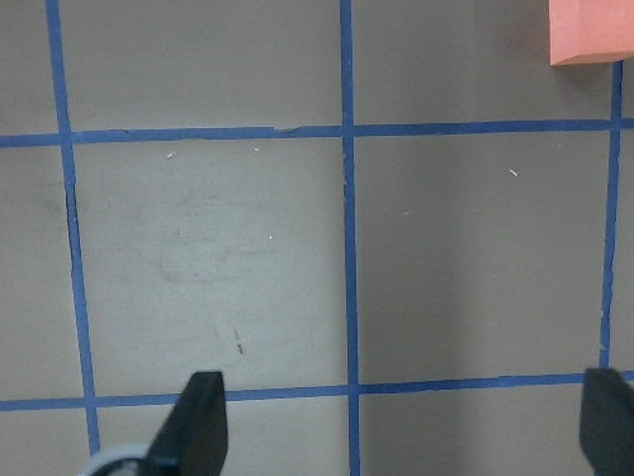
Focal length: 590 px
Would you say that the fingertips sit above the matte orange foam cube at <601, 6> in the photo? No.
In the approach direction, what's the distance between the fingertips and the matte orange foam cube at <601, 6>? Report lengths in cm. About 33.4 cm along the axis.
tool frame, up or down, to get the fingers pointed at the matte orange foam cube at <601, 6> You'd move up.
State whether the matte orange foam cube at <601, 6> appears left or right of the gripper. Right, that's it.
